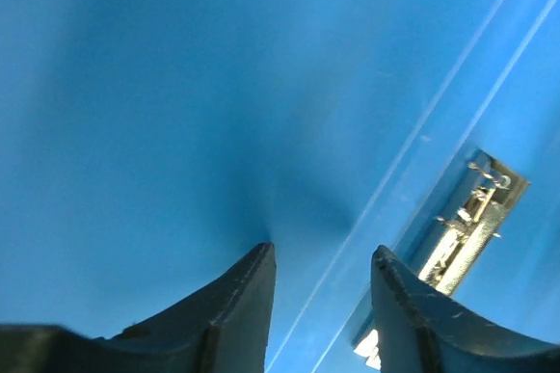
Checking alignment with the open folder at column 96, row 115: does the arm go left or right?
Left, judging by the image.
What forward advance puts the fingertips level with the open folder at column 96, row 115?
0.9 cm.
